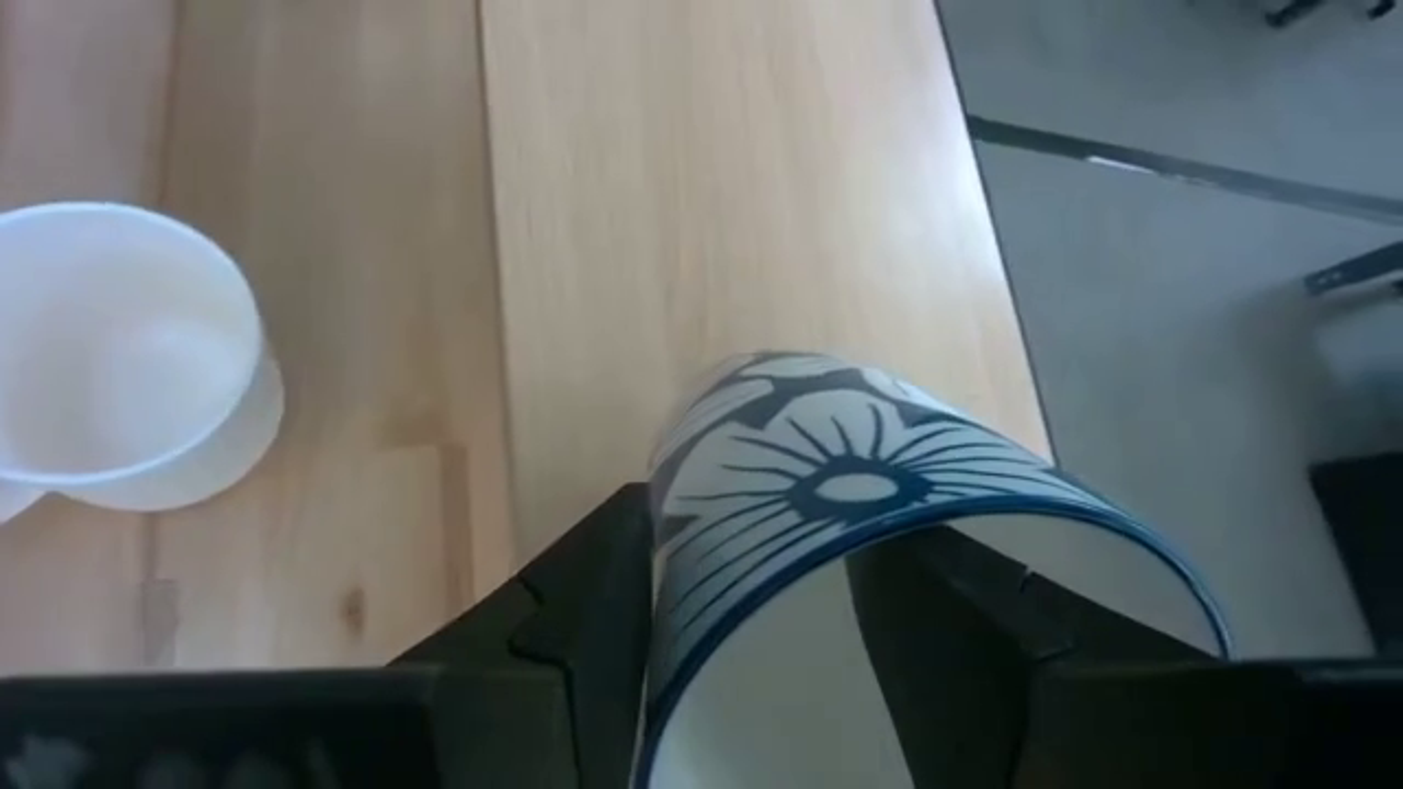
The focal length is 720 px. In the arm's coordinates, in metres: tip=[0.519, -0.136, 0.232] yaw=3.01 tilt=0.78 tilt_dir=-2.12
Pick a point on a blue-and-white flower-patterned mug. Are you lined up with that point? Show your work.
Blue-and-white flower-patterned mug: pixel (816, 461)
Going straight down, the gripper lands at: (766, 508)
Offset right in the image: about 0.000 m
Offset up in the image: about 0.003 m
Image right, in the arm's axes = (cos(yaw), sin(yaw)) = (cos(3.01), sin(3.01)) = (-0.991, 0.131)
Image up, in the arm's axes = (-sin(yaw), cos(yaw)) = (-0.131, -0.991)
Move = offset right * image right + offset up * image up = 0.000 * (-0.991, 0.131) + 0.003 * (-0.131, -0.991) = (0.000, -0.003) m
Goal = tip + move = (0.519, -0.136) + (0.000, -0.003) = (0.519, -0.139) m
Length of the move = sqrt(0.000^2 + (-0.003)^2) = 0.003 m
Lined up (within 0.02 m)? 0.003 < 0.02, so yes
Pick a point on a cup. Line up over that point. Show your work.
Cup: pixel (139, 369)
Going straight down, the gripper lands at: (766, 508)
Offset right in the image: about -0.160 m
Offset up in the image: about 0.080 m
Image right, in the arm's axes = (cos(yaw), sin(yaw)) = (cos(3.01), sin(3.01)) = (-0.991, 0.131)
Image up, in the arm's axes = (-sin(yaw), cos(yaw)) = (-0.131, -0.991)
Move = offset right * image right + offset up * image up = -0.160 * (-0.991, 0.131) + 0.080 * (-0.131, -0.991) = (0.148, -0.100) m
Goal = tip + move = (0.519, -0.136) + (0.148, -0.100) = (0.667, -0.236) m
Length of the move = sqrt(0.148^2 + (-0.100)^2) = 0.179 m
Lined up before the move (within 0.02 m)? 0.179 >= 0.02, so no
